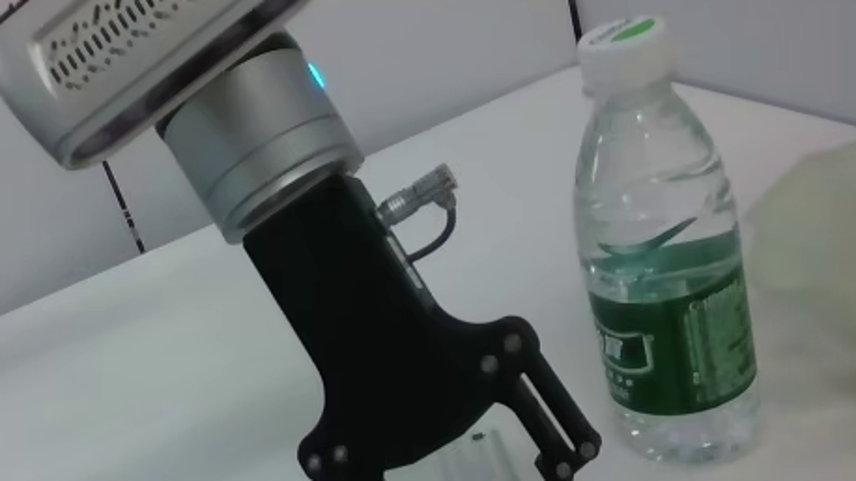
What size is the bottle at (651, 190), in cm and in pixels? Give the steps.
Real span ≈ 18.0 cm
Edge pixels: (627, 19), (690, 463)
Span in pixels = √((690 - 627)² + (463 - 19)²) = 448 px
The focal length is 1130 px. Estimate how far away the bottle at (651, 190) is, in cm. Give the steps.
Distance = focal length · real span / span in pixels = 1130 · 18.0 / 448 = 45.4 cm
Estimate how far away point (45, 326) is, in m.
0.822
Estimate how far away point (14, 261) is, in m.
0.869
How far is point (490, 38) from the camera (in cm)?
92.5
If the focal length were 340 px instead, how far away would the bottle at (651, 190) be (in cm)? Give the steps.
Distance = focal length · real span / span in pixels = 340 · 18.0 / 448 = 13.7 cm
